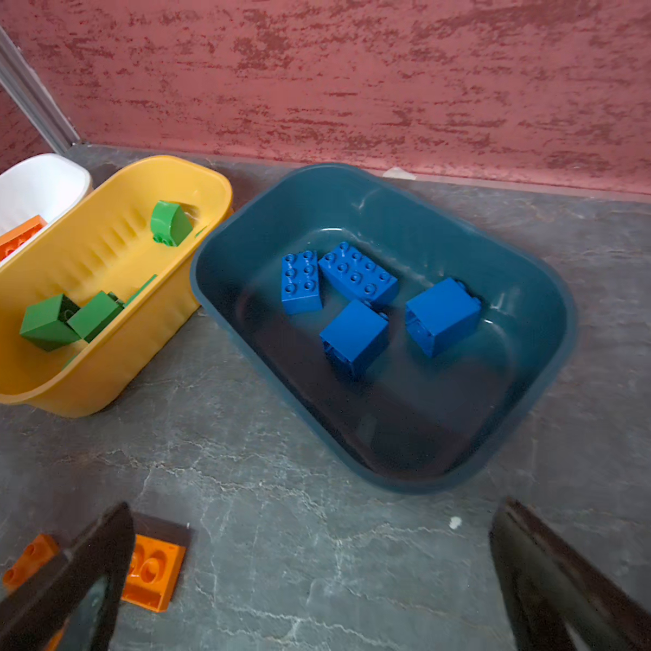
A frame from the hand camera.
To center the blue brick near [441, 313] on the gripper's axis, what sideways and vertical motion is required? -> Right: 9.5cm, then down: 2.4cm
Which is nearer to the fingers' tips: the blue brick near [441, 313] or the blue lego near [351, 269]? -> The blue brick
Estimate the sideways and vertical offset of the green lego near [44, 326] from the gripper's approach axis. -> Left: 23.4cm, then down: 7.0cm
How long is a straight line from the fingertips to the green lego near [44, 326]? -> Around 33.7cm
